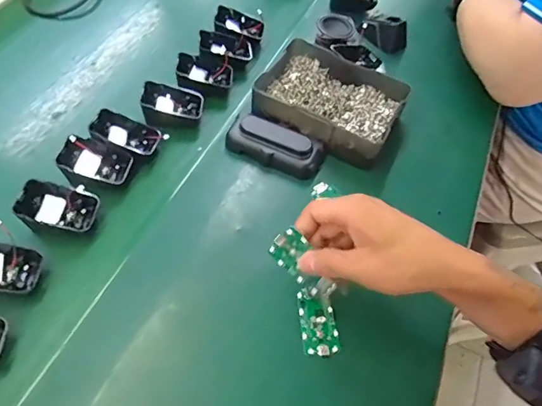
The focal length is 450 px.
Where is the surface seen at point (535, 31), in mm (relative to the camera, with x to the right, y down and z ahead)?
(291, -189, 499)

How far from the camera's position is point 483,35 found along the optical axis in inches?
21.39

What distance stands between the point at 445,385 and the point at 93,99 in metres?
0.900

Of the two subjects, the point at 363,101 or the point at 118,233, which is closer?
the point at 118,233

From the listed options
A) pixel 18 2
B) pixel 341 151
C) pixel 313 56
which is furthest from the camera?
pixel 18 2

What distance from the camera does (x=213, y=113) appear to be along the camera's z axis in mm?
572

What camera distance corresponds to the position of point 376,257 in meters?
0.335

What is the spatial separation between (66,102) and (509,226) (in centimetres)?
70.3

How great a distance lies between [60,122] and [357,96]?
357 millimetres

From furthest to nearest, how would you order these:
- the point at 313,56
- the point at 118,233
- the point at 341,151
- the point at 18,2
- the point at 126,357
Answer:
1. the point at 18,2
2. the point at 313,56
3. the point at 341,151
4. the point at 118,233
5. the point at 126,357

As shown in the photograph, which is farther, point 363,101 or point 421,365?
point 363,101

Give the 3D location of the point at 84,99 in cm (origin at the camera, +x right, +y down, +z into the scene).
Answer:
(-22.7, -12.6, 55.1)

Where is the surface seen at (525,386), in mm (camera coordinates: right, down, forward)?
(174, 125, 311)

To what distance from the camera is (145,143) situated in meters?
0.506

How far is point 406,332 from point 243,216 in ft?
0.620

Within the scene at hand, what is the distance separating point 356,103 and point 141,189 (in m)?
0.272

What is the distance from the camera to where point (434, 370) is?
39.4 cm

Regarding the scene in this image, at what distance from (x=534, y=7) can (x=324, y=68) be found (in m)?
0.245

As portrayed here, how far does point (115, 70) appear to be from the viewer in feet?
1.924

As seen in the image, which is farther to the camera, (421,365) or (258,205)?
(258,205)

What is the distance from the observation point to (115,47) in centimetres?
61.9

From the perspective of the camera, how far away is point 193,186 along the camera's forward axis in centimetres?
48.6

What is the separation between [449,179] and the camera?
1.783 ft
